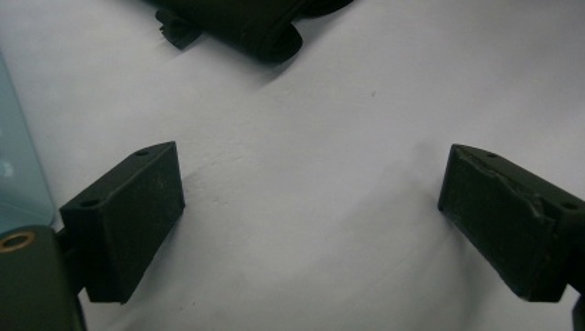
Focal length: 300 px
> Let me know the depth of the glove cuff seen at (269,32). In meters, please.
0.112
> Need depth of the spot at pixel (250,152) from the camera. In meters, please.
0.108
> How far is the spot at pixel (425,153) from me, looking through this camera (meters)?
0.110
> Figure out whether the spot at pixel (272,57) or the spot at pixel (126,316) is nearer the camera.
spot at pixel (126,316)
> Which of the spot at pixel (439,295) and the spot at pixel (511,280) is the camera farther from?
spot at pixel (439,295)
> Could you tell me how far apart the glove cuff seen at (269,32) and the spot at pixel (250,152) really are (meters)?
0.046
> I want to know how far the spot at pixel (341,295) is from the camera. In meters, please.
0.089
